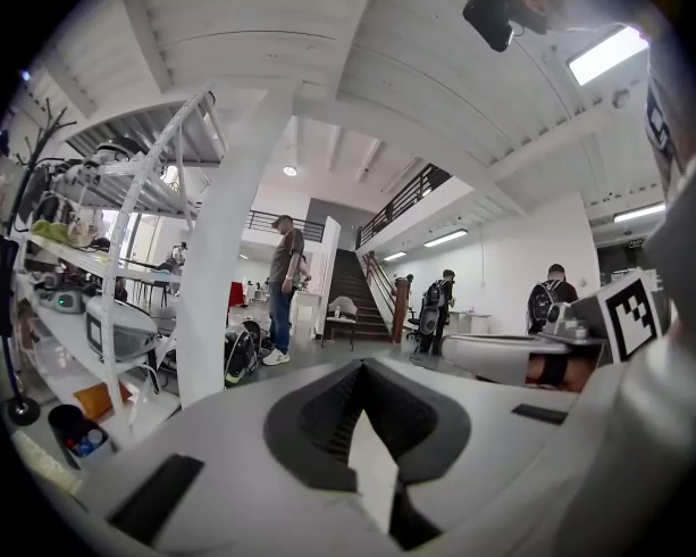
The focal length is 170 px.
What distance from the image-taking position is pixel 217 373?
0.824 meters

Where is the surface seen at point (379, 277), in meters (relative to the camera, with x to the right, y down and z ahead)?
(0.790, -0.014, 4.192)

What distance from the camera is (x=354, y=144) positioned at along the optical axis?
4407 millimetres

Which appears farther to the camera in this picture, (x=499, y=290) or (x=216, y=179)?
(x=499, y=290)

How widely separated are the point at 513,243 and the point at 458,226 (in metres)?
1.163

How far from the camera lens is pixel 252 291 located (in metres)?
4.816

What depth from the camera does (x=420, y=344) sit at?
243.9 cm

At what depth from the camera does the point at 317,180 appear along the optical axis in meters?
6.020

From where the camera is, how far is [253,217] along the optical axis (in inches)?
218.20

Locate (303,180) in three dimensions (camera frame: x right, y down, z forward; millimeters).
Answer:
(-1715, -3747, 5912)

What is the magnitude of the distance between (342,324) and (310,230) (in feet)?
13.900

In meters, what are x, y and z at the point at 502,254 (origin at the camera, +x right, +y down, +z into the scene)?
(2.502, -0.391, 2.176)

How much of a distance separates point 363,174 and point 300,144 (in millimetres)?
2461

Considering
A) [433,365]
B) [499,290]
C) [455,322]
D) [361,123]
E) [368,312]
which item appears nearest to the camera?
[361,123]

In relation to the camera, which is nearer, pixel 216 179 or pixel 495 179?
pixel 216 179

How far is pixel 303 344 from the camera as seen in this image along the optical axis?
216.4 centimetres

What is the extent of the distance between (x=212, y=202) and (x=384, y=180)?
6.428 metres

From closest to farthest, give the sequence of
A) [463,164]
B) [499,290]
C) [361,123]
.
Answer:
1. [361,123]
2. [463,164]
3. [499,290]

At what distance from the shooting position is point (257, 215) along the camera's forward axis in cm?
556.6

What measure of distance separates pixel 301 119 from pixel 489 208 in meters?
4.983

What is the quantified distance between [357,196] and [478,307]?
228.31 inches

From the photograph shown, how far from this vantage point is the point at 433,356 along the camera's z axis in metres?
2.204

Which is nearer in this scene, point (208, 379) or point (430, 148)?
point (208, 379)
